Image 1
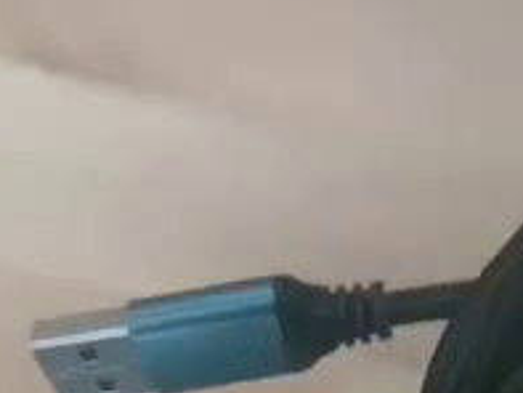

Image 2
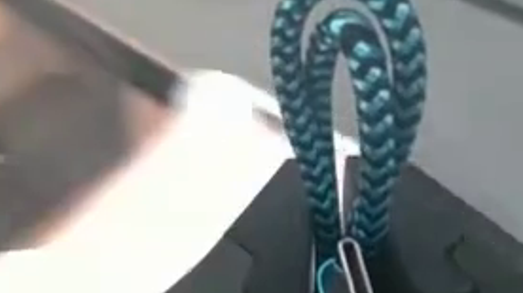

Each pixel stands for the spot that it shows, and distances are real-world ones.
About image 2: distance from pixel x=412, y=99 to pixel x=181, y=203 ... 13.8 in
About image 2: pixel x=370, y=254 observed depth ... 3.1 in
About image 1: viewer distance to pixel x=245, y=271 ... 8.0 in
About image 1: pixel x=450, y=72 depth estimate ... 7.7 in
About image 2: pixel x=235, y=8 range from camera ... 72.4 in
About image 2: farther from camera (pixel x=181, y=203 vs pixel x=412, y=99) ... pixel x=181, y=203
